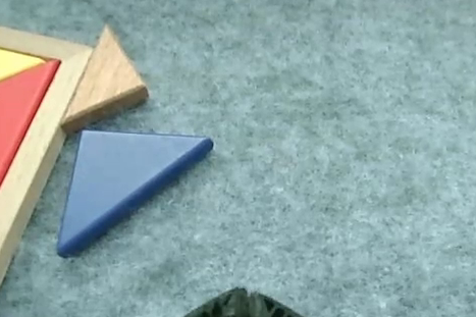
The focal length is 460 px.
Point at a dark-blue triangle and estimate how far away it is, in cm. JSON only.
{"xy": [115, 183], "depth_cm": 15.9}
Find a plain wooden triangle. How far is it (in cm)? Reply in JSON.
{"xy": [104, 78], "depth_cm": 17.5}
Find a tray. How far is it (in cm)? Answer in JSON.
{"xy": [11, 204], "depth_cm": 15.5}
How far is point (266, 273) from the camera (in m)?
0.160
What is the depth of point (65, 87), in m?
0.173
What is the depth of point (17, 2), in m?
0.197
